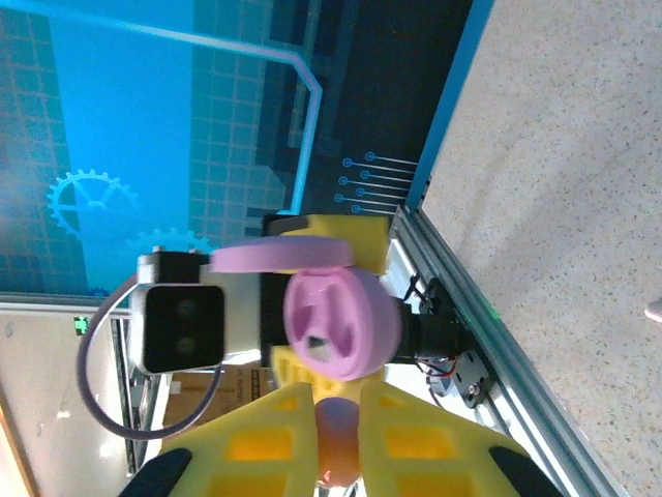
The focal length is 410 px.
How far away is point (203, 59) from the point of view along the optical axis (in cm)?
61.7

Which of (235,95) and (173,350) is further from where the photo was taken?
(235,95)

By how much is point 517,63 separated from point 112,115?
0.599m

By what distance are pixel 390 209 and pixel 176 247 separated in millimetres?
432

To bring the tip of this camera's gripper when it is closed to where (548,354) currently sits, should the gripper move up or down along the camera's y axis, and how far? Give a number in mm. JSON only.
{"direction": "down", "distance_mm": 70}

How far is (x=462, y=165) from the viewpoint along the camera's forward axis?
60.3 centimetres

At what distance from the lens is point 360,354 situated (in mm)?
129

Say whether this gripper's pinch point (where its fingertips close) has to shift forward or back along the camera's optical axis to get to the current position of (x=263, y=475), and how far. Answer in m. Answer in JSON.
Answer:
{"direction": "back", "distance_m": 0.036}

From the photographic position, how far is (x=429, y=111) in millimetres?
719

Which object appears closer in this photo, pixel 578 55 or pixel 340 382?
pixel 340 382

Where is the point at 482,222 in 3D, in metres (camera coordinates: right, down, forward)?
(0.201, -0.041, 0.542)

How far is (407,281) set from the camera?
746 millimetres

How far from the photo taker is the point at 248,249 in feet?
0.399

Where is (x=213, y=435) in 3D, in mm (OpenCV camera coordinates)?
(-20, 30, 67)

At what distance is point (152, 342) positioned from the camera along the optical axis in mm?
184

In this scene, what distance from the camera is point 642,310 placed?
0.324m

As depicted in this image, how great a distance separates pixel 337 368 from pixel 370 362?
1.4 centimetres

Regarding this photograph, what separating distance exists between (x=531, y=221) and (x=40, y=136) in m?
0.730

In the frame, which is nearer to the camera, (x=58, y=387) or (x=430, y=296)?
(x=430, y=296)

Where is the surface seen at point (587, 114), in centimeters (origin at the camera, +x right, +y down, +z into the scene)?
(24.9, -13.5, 39.2)

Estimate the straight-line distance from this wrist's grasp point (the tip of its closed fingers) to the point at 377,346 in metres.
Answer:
0.038

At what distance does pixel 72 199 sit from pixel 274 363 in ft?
2.250

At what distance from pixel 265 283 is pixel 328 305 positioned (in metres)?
0.079

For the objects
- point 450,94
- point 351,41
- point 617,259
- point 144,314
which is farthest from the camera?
point 450,94

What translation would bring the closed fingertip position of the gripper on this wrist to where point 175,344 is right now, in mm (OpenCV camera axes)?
(-75, 8, 97)

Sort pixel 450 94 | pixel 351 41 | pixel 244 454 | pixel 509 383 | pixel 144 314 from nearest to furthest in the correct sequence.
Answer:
pixel 244 454 → pixel 144 314 → pixel 509 383 → pixel 351 41 → pixel 450 94

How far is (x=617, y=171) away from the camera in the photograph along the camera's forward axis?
1.169ft
